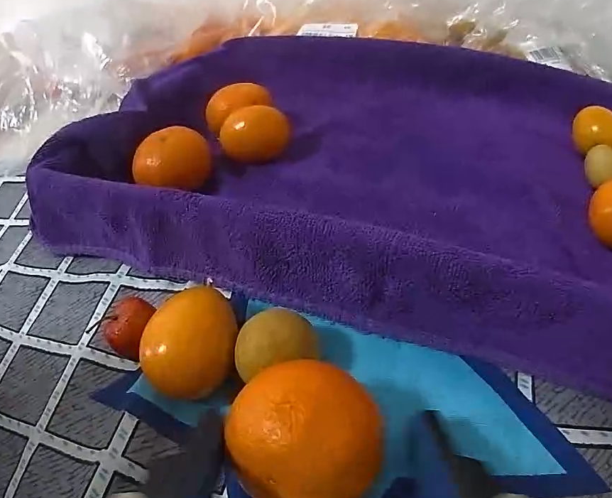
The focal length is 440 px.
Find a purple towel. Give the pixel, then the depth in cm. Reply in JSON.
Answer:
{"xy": [418, 195], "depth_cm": 19.5}

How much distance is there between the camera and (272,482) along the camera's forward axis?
0.285 feet

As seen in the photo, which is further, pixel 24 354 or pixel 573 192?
pixel 573 192

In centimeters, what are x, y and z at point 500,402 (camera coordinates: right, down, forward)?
(6.2, 4.7, 12.2)

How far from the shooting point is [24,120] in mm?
310

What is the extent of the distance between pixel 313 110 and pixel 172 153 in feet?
0.345

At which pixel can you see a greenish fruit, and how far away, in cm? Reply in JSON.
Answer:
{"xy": [272, 347], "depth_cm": 12.6}

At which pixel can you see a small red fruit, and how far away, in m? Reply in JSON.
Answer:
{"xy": [127, 326], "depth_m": 0.142}

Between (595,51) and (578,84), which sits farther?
(595,51)

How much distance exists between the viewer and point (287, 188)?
0.682 feet

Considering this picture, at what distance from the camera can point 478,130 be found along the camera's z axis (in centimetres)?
23.6

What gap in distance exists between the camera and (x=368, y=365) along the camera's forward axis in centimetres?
13.9

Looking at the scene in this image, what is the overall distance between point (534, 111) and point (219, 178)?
0.197 m

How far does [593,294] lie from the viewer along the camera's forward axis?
0.104 metres

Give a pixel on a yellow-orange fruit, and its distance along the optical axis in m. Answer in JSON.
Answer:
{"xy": [187, 340], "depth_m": 0.126}

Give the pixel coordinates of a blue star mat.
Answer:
[383, 393]

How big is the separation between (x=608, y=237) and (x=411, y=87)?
0.172 m

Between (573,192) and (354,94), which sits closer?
(573,192)

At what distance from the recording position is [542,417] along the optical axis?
0.116m

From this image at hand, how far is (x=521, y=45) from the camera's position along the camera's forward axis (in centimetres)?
26.7

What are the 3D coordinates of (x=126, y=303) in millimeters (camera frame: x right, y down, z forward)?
(-65, 18, 149)

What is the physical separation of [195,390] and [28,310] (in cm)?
11.5
